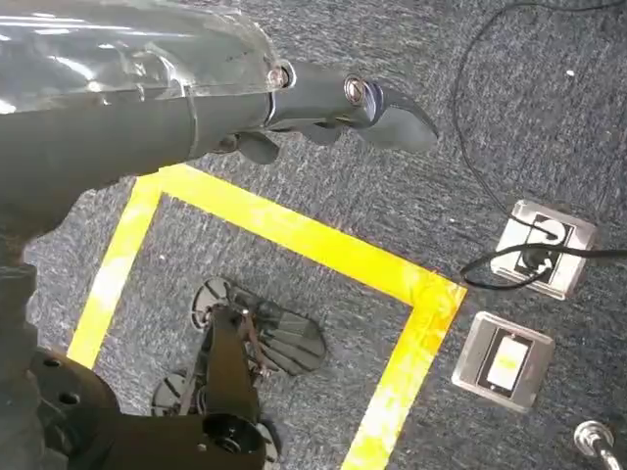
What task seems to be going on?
No clear task is visible; the robot's hand is just held above the carpet without grasping anything.

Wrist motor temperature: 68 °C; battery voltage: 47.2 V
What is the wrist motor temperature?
The wrist motor temperature is 68 °C.

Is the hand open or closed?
The hand looks open, with its visible fingers extended.

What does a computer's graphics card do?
A graphics card processes and produces the images shown on a computer's screen.

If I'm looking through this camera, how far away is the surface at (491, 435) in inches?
25.8 inches

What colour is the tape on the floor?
The tape on the floor is yellow.

